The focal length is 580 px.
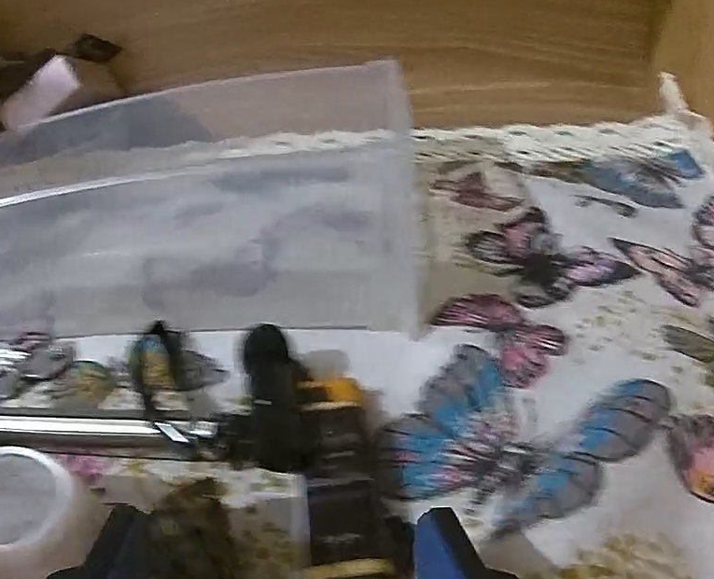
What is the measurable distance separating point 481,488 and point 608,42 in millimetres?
390

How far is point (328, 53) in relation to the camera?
429mm

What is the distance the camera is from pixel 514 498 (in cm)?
14.2

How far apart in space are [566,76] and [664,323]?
0.974ft

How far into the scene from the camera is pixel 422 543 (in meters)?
0.108

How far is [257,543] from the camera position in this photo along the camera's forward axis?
14.6cm

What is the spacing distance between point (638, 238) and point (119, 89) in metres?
0.404

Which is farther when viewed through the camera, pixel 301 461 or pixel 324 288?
pixel 324 288

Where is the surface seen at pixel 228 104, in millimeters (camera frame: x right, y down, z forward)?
(-75, -115, 335)

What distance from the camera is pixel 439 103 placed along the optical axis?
1.458 feet

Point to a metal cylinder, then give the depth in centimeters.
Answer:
[81, 431], 17.8 centimeters

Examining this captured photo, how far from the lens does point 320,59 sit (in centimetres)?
43.1

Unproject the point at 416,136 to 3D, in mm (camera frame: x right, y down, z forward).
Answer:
(43, -107, 392)

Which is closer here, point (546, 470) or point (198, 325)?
point (546, 470)

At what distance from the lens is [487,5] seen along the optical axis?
0.398 meters

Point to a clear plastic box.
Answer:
(184, 230)

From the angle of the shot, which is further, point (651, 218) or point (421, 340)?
point (651, 218)

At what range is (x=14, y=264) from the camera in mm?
216

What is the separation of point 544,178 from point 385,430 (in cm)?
22.5
